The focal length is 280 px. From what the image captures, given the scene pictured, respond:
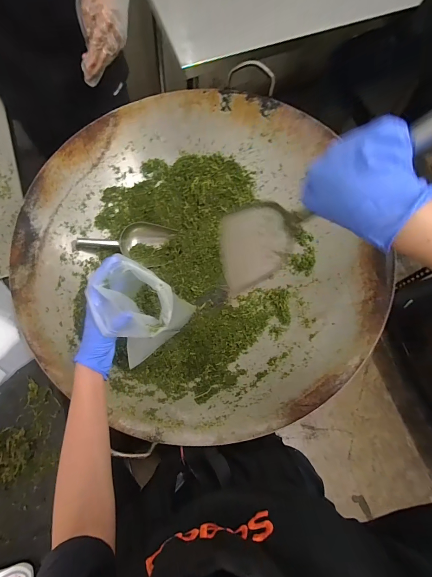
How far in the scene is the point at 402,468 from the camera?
4.450ft

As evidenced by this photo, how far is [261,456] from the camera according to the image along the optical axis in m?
0.467

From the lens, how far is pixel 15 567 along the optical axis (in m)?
0.402

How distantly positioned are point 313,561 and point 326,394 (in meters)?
0.357

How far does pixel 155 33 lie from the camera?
135.5cm

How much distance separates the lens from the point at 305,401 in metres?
0.544

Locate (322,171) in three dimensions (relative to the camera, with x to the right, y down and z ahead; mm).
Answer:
(101, -113, 311)

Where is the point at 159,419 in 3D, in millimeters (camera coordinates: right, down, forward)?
(-115, 262, 533)

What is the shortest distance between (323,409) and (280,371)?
0.945 meters

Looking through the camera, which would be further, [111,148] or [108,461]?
[111,148]

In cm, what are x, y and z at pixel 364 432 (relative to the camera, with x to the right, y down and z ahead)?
(68.5, 69.4, 140.5)

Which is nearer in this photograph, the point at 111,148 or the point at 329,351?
the point at 329,351

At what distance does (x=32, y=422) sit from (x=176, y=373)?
1.046 feet

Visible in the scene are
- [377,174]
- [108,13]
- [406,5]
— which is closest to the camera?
[377,174]

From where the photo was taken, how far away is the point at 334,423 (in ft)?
4.572

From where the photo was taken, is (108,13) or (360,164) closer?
(360,164)

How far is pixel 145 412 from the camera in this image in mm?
542

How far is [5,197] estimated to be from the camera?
662 mm

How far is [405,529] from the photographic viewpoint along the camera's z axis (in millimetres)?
236

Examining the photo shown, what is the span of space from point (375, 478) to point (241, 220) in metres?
1.463

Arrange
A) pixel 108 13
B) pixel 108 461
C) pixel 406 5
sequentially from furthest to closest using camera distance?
pixel 406 5, pixel 108 13, pixel 108 461

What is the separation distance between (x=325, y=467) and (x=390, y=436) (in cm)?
34.7

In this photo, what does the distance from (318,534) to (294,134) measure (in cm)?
78.4
